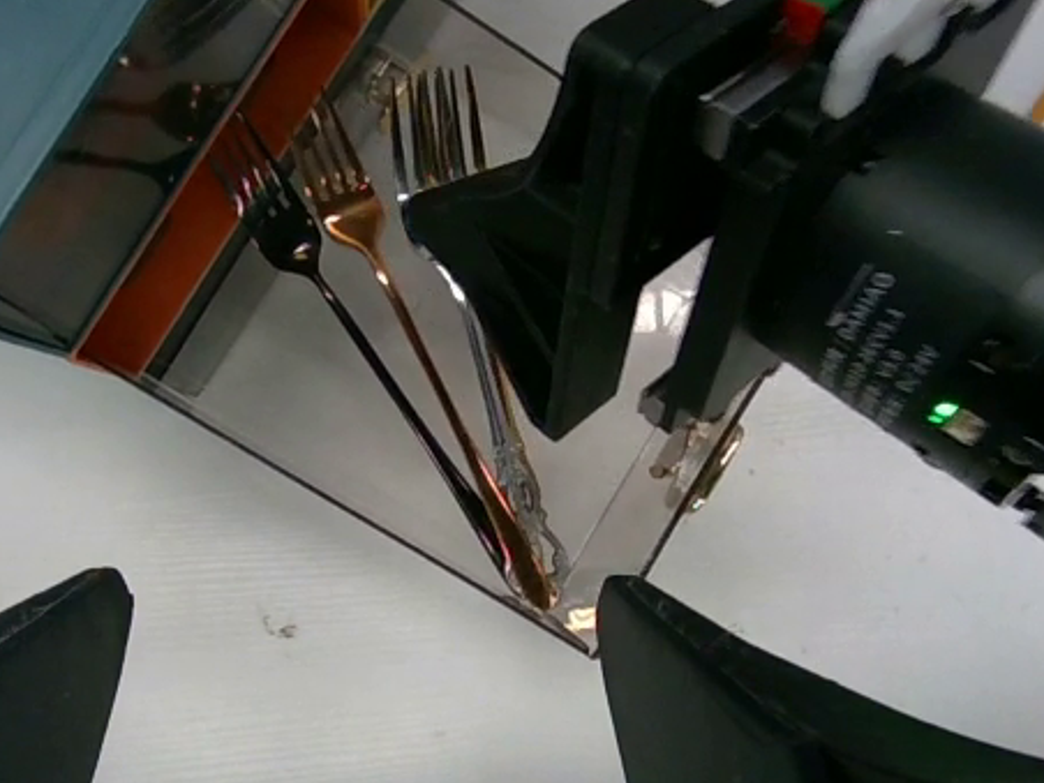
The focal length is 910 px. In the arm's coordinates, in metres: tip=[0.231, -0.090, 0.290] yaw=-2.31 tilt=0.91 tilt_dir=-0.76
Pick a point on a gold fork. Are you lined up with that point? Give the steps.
Gold fork: pixel (345, 197)
Where the gripper would land if lowered vertically: (364, 536)
Offset right in the picture ≈ -0.009 m
Offset up in the picture ≈ 0.133 m
Picture right, in the arm's axes = (cos(yaw), sin(yaw)) = (cos(-2.31), sin(-2.31)) = (-0.674, -0.739)
Picture up, in the arm's axes = (-sin(yaw), cos(yaw)) = (0.739, -0.674)
Move = offset right × picture right + offset up × picture up = -0.009 × (-0.674, -0.739) + 0.133 × (0.739, -0.674) = (0.104, -0.083) m
New position = tip + move = (0.231, -0.090) + (0.104, -0.083) = (0.335, -0.173) m
Length of the move = √(0.104² + (-0.083)²) = 0.133 m
Lined up (within 0.02 m)? 0.133 ≥ 0.02, so no
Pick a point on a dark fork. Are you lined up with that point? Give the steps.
Dark fork: pixel (278, 220)
Where the gripper would land if lowered vertically: (364, 536)
Offset right in the picture ≈ -0.033 m
Offset up in the picture ≈ 0.123 m
Picture right, in the arm's axes = (cos(yaw), sin(yaw)) = (cos(-2.31), sin(-2.31)) = (-0.674, -0.739)
Picture up, in the arm's axes = (-sin(yaw), cos(yaw)) = (0.739, -0.674)
Move = offset right × picture right + offset up × picture up = -0.033 × (-0.674, -0.739) + 0.123 × (0.739, -0.674) = (0.113, -0.059) m
New position = tip + move = (0.231, -0.090) + (0.113, -0.059) = (0.344, -0.149) m
Length of the move = √(0.113² + (-0.059)²) = 0.127 m
Lined up (within 0.02 m)? 0.127 ≥ 0.02, so no
